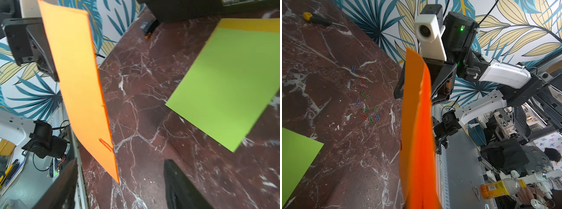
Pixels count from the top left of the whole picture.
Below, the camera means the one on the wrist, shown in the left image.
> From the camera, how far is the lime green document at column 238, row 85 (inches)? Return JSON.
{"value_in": 10.4}
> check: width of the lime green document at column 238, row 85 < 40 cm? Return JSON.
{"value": true}
